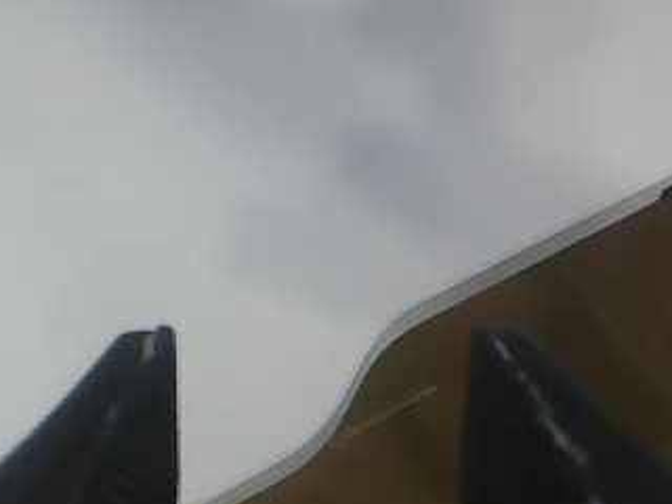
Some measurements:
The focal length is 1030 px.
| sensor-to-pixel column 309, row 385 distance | 34.2 centimetres |
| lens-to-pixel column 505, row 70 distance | 42.0 centimetres |
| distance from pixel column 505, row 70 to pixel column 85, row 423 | 35.1 centimetres |
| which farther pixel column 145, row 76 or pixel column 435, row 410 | pixel column 435, row 410 |
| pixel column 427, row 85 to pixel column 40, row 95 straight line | 15.4 centimetres |
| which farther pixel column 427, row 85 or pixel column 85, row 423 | pixel column 427, row 85 |
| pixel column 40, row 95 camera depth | 40.0 centimetres |
